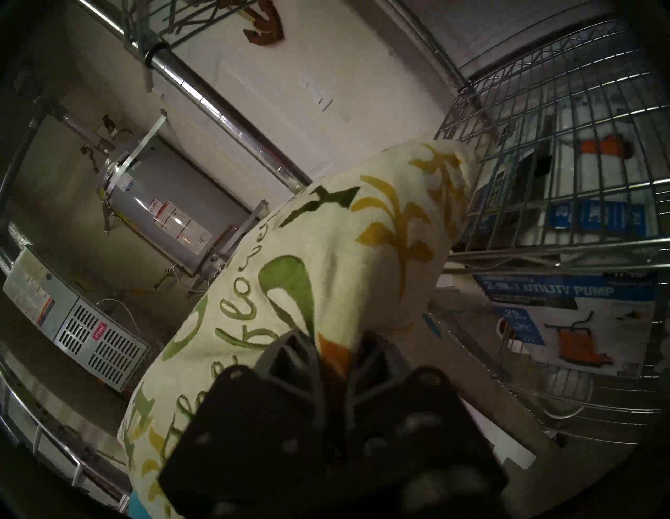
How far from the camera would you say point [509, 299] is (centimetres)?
29.7 centimetres

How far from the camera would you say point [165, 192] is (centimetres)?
164.2 centimetres

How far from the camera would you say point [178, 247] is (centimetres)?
173.0 centimetres

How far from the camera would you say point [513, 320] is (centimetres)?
33.1 centimetres

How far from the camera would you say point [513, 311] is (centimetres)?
31.2 centimetres

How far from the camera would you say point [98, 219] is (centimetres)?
187.3 centimetres

